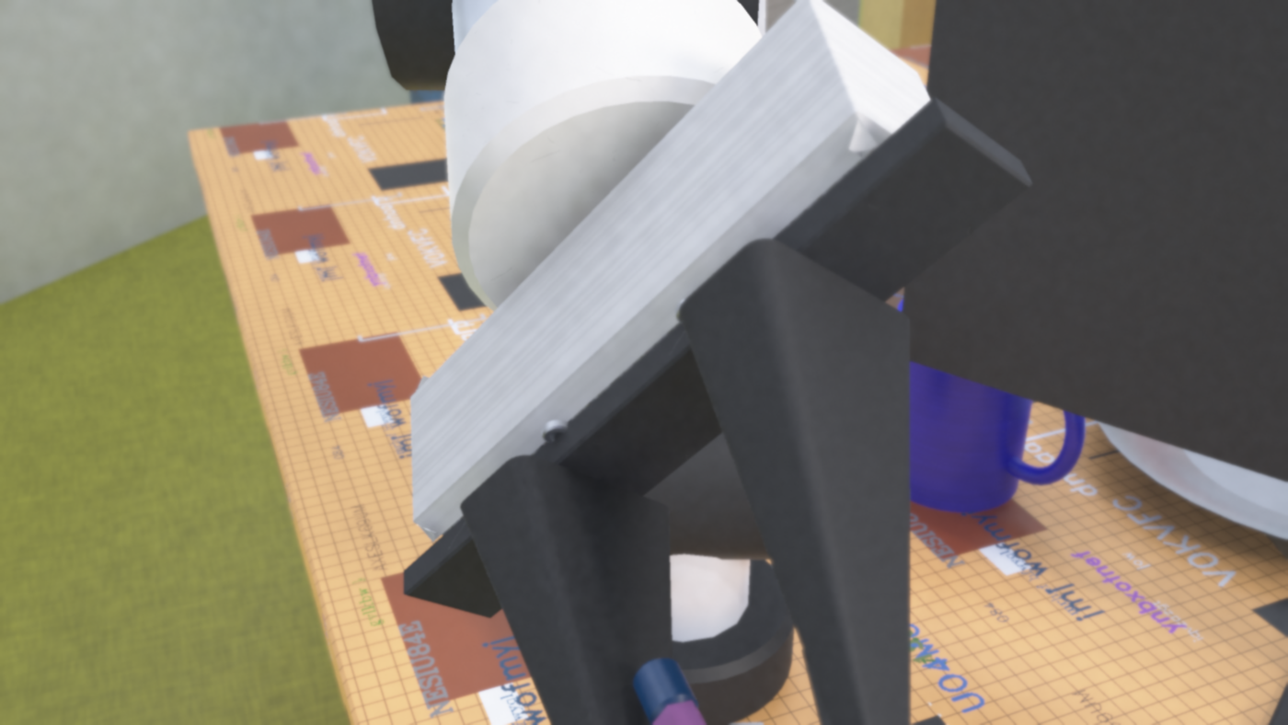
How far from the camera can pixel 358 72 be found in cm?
350.4

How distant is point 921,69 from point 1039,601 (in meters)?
0.995

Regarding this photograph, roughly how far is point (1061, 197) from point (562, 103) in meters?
0.362

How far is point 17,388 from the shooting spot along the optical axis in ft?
7.648

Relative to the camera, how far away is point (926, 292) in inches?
22.34

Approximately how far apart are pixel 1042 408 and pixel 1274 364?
28.4 centimetres

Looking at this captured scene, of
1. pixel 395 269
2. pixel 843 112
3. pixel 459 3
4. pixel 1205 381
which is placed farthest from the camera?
pixel 395 269

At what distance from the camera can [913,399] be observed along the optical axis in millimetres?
651

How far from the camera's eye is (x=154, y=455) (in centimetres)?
212.2

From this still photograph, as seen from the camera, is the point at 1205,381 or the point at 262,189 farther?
the point at 262,189

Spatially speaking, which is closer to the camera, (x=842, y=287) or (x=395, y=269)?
(x=842, y=287)

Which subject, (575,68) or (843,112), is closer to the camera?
(843,112)

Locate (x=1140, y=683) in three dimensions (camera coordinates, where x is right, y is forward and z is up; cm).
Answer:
(22.4, 55.1, -14.5)

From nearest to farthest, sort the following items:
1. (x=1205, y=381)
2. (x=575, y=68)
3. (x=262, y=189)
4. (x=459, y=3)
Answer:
(x=575, y=68)
(x=459, y=3)
(x=1205, y=381)
(x=262, y=189)

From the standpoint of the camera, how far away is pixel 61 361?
2.428 meters

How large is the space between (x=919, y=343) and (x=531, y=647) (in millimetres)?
426

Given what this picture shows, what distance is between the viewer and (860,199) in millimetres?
166

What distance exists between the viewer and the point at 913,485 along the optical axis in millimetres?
672

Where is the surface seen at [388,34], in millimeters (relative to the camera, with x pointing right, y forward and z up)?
(-58, 276, 74)

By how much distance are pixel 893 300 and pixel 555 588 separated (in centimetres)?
57.6

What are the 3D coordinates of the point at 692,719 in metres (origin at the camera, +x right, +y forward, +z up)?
(0.007, 0.168, -0.049)

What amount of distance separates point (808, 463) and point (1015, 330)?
0.419 metres

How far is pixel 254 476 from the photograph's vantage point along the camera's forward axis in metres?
2.065
